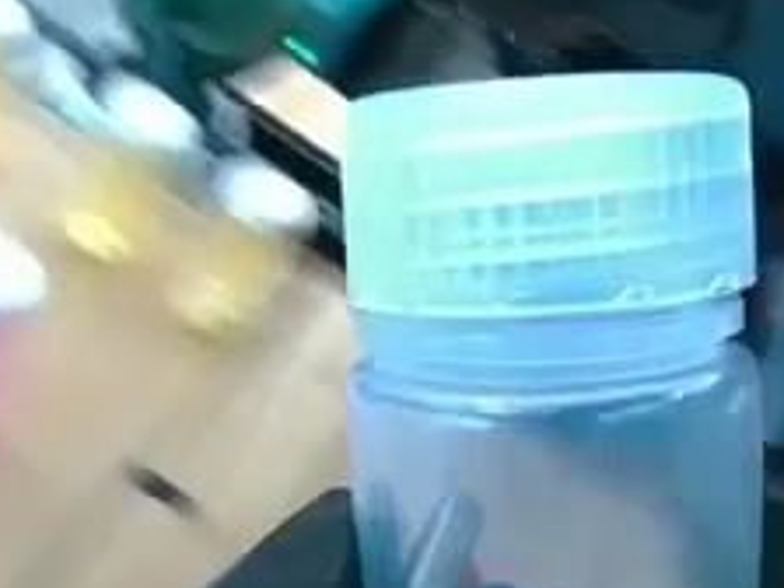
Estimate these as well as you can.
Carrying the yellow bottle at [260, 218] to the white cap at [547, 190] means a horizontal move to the right in the frame.
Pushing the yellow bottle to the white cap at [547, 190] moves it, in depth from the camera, closer
